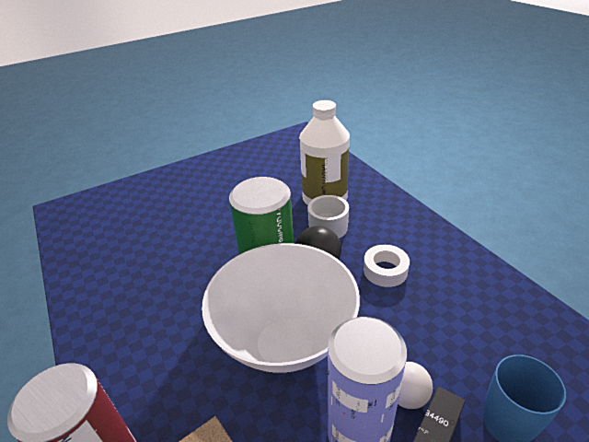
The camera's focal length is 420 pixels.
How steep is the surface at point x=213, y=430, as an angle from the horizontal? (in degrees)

0

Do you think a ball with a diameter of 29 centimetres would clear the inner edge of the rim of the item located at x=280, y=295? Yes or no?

No

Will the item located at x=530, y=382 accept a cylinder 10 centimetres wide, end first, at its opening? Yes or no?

No

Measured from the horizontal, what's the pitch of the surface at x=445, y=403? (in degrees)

0

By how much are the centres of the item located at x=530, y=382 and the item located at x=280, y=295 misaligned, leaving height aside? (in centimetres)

21

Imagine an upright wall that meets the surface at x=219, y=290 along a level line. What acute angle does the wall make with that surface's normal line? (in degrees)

69

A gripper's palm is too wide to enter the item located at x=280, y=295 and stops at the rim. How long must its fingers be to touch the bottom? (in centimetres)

7

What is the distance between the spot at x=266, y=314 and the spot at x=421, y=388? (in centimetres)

17

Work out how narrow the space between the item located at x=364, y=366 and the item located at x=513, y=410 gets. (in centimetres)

8

